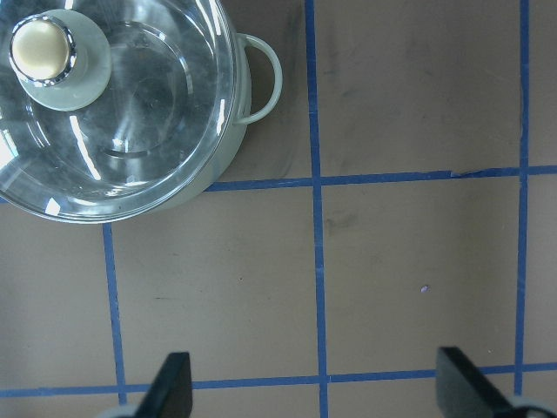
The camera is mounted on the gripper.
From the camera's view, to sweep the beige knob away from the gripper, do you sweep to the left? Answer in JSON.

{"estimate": "yes"}

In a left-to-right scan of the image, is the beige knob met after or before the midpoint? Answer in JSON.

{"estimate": "before"}

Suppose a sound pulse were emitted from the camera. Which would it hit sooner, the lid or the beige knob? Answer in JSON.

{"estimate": "the beige knob"}

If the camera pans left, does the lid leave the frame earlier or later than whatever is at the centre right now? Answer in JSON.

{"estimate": "later"}

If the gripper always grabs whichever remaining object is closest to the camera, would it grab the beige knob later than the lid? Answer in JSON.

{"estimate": "no"}

